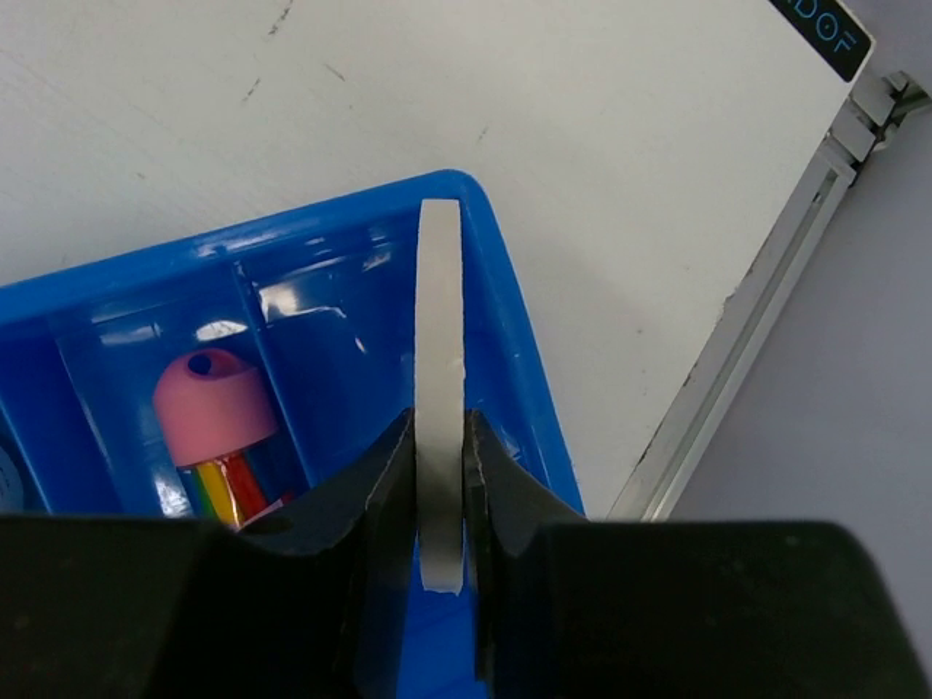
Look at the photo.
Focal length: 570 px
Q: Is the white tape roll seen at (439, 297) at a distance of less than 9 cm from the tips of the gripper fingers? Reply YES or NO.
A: YES
